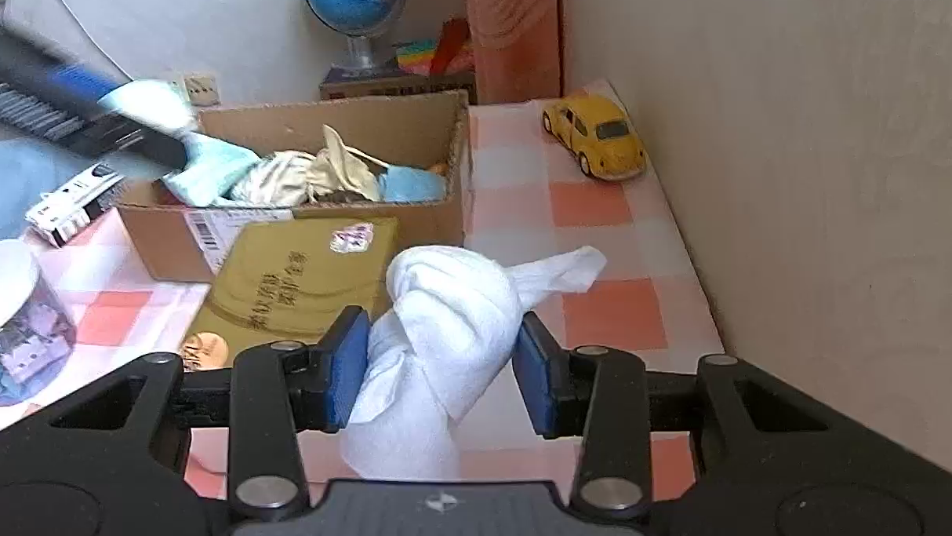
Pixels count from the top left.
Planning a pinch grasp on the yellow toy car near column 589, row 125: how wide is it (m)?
Around 0.050 m
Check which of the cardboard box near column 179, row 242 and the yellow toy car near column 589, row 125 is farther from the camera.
The yellow toy car
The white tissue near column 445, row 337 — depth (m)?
Around 0.125 m
